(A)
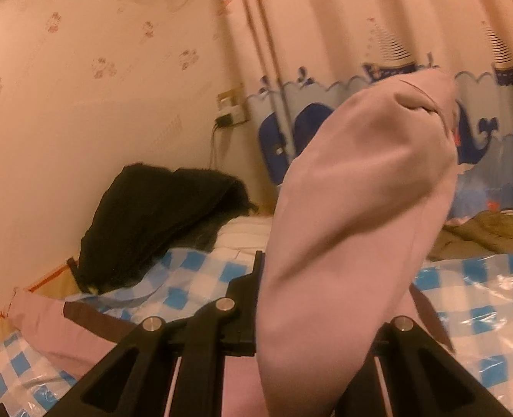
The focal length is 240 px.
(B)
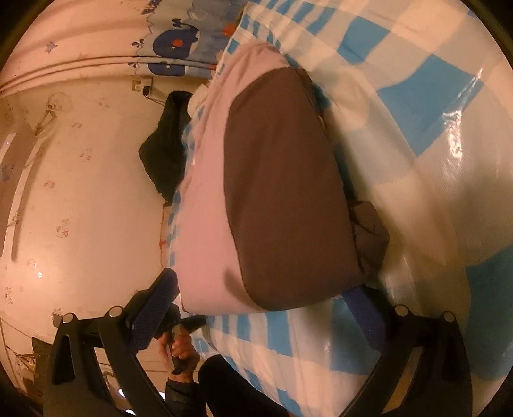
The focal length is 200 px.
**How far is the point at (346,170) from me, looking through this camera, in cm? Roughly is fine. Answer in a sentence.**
The point at (346,170) appears at a camera distance of 13 centimeters.

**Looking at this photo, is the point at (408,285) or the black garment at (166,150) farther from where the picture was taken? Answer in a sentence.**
When the point at (408,285) and the black garment at (166,150) are compared by camera distance, the farther is the black garment at (166,150).

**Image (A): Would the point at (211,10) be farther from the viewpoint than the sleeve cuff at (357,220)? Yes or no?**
yes

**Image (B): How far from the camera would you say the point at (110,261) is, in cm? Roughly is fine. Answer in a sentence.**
The point at (110,261) lies at roughly 81 centimeters from the camera.

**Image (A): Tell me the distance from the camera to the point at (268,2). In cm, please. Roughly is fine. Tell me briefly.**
The point at (268,2) sits 55 centimeters from the camera.

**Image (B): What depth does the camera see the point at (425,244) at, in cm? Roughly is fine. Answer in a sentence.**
As far as I can tell, the point at (425,244) is 7 centimeters from the camera.

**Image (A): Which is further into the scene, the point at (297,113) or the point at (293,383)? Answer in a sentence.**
As for the point at (297,113) and the point at (293,383), the farther away is the point at (297,113).

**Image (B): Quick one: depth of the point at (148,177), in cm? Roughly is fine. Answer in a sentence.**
Looking through the camera, the point at (148,177) is about 105 centimeters away.

